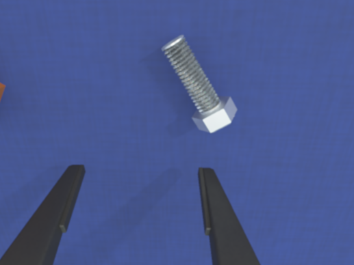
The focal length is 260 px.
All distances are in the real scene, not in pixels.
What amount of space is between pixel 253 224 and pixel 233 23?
13.0cm

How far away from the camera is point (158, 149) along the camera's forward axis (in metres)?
0.15

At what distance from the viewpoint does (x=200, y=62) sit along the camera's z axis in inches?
5.04

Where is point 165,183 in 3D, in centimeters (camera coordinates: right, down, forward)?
(-0.7, 3.2, 16.1)

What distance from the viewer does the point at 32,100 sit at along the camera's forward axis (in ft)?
0.45

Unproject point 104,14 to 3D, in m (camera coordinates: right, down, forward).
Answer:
(-0.034, -0.056, 0.117)

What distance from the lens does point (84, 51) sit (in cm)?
12.5

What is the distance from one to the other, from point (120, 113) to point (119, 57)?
3.1 centimetres

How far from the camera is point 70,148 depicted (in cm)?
15.0

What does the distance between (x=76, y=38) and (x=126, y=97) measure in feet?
0.12

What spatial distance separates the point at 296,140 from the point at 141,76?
9.3 cm

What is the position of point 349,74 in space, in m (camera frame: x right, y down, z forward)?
(0.086, -0.029, 0.132)

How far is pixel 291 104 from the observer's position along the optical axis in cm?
13.9

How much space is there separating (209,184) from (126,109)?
59 mm

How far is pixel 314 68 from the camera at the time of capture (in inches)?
5.13

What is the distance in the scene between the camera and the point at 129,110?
0.14 metres

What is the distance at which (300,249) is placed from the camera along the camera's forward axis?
0.19 metres
